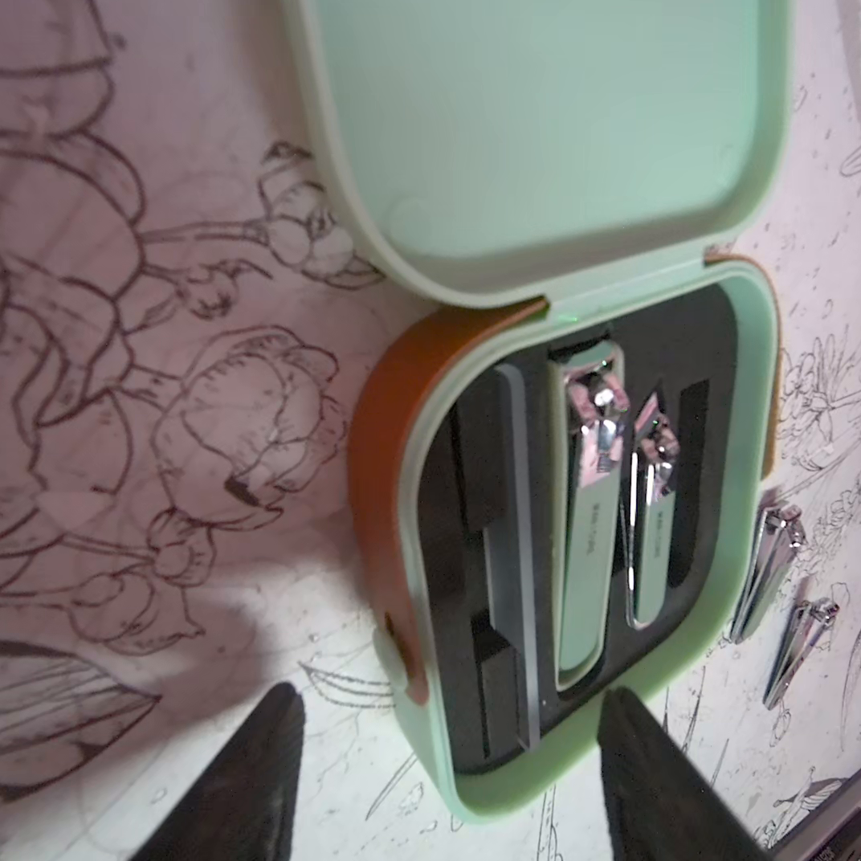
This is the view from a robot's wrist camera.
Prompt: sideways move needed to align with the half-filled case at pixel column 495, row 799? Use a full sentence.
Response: The off-center distance of the half-filled case at pixel column 495, row 799 from the gripper centerline is 0.9 centimetres right.

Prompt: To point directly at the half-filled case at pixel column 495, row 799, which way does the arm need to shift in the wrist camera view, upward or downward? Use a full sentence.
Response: For the jaws to point directly at the half-filled case at pixel column 495, row 799, the camera frame direction is down.

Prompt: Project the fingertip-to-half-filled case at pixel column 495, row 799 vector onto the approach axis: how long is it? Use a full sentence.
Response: Depth-wise, along the approach, the half-filled case at pixel column 495, row 799 lies in front of the fingers by 0.9 centimetres.

